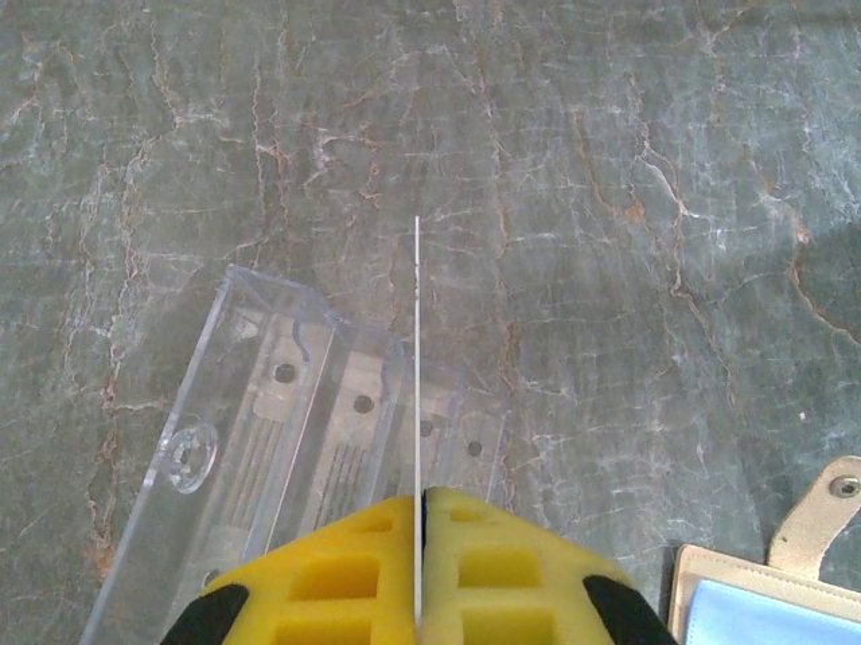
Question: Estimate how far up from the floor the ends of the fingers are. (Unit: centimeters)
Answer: Around 13.3 cm.

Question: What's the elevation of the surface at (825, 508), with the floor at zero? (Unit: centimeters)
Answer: Around 1.6 cm.

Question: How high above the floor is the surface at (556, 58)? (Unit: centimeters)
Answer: Around 0.0 cm.

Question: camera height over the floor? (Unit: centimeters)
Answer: Around 23.2 cm.

